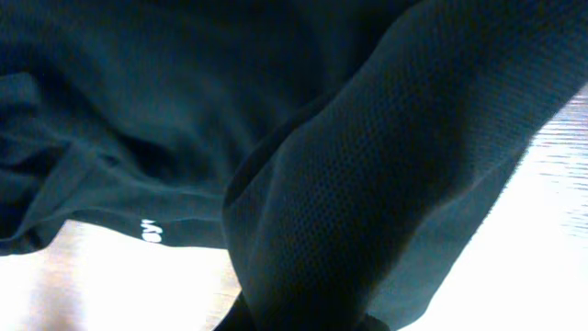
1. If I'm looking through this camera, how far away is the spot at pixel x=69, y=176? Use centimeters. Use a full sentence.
The range from the camera to the spot at pixel x=69, y=176 is 16.9cm.
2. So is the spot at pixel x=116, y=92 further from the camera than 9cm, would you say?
yes
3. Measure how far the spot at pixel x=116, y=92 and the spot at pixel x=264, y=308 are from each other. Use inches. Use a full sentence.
The straight-line distance between the spot at pixel x=116, y=92 and the spot at pixel x=264, y=308 is 5.1in.
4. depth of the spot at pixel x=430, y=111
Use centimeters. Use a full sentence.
In camera coordinates, the spot at pixel x=430, y=111 has a depth of 6.4cm.
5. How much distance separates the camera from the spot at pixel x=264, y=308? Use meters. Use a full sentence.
The z-distance from the camera to the spot at pixel x=264, y=308 is 0.063m.
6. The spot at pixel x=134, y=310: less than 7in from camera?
no
